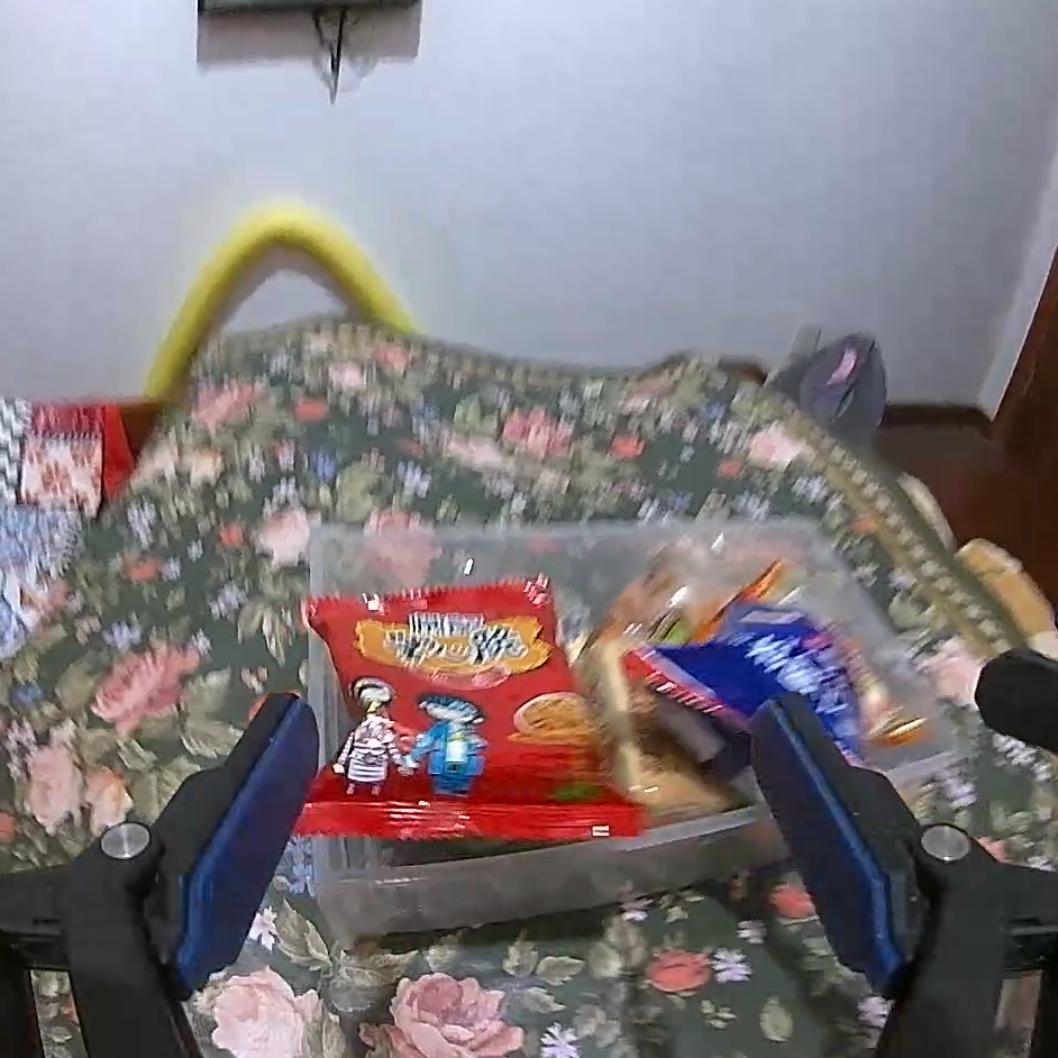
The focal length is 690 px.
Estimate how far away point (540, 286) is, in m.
1.42
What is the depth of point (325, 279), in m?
1.28
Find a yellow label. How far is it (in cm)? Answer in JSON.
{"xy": [439, 644], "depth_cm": 20.5}
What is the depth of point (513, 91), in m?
1.14
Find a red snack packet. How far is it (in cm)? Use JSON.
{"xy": [471, 735], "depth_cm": 18.0}
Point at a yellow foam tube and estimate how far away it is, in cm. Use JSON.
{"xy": [284, 222], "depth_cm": 118.0}
